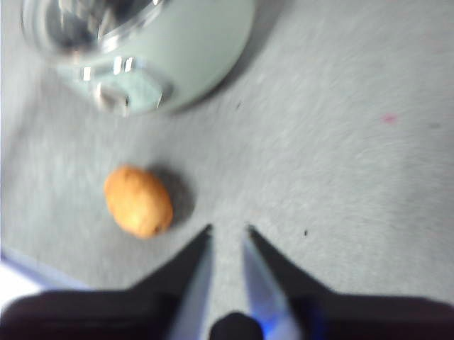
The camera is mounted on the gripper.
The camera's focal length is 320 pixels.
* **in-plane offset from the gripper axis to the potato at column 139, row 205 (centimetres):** left by 9.5 and down by 8.0
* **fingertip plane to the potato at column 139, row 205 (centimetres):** 17.6
